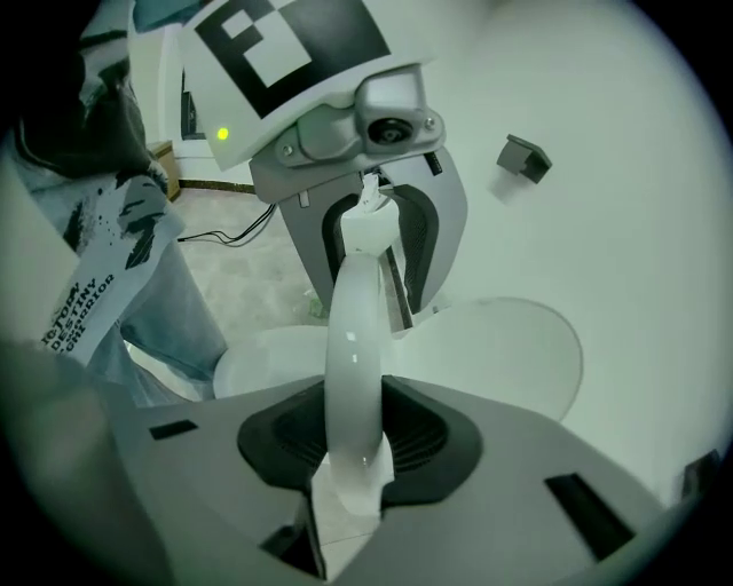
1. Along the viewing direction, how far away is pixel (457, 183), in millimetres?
86
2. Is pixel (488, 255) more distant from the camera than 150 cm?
nope
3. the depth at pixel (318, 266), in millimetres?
109
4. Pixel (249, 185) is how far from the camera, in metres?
1.319
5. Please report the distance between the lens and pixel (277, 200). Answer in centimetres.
8.5
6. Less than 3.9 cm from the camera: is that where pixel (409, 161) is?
nope
